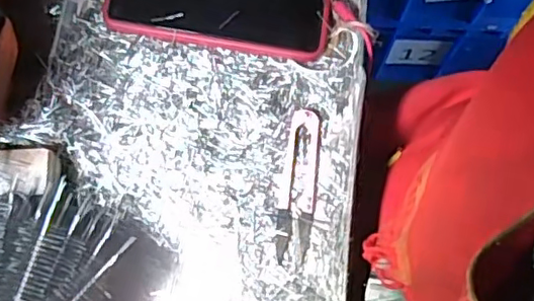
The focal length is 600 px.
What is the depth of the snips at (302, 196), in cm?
40.1
